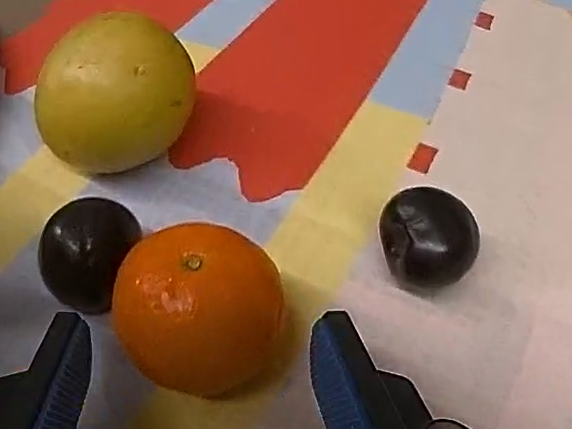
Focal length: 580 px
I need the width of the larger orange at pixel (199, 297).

4 cm

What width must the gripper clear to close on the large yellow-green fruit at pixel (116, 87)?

5 cm

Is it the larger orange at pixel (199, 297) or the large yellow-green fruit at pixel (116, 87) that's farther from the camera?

The large yellow-green fruit

